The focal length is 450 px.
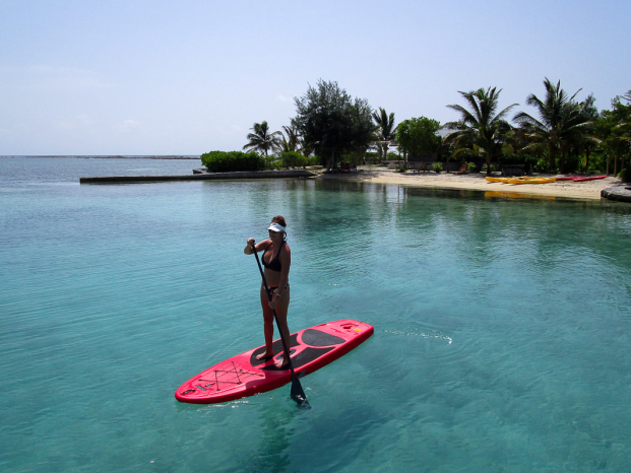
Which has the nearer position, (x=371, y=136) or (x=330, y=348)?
(x=330, y=348)

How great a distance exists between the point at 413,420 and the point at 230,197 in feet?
86.7

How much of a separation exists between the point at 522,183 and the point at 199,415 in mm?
35283

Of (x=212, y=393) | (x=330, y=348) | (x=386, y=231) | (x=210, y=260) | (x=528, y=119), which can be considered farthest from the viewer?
(x=528, y=119)

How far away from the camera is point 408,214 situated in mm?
21832

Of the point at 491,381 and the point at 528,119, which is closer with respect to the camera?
the point at 491,381

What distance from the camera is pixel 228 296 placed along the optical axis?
9405 mm

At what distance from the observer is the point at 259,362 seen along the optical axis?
5.98 metres

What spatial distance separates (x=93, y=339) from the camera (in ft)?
23.5

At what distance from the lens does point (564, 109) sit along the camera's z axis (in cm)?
3639

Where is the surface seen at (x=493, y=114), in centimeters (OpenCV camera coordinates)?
(1608, -1109, 4127)

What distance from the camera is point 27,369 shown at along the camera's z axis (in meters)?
6.18

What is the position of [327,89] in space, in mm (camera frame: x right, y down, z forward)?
(1275, -15576, 47753)

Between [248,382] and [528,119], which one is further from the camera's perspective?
[528,119]

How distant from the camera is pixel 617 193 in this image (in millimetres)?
26128

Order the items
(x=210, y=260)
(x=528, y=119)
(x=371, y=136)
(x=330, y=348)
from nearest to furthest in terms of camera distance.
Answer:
(x=330, y=348)
(x=210, y=260)
(x=528, y=119)
(x=371, y=136)

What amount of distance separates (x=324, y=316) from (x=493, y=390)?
3282 mm

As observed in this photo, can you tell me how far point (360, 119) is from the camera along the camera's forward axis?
4768 centimetres

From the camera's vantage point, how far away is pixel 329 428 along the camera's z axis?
499cm

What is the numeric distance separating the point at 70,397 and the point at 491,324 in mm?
6660

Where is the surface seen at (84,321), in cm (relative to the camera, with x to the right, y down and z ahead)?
(-412, 151, 790)

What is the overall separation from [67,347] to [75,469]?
119 inches

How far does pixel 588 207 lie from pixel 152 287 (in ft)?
74.9
